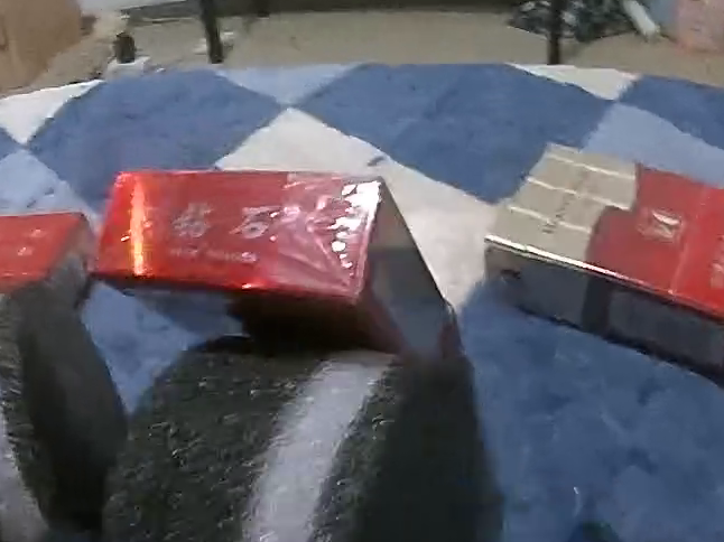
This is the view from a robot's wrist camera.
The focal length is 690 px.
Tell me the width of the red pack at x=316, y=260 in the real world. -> about 0.03 meters
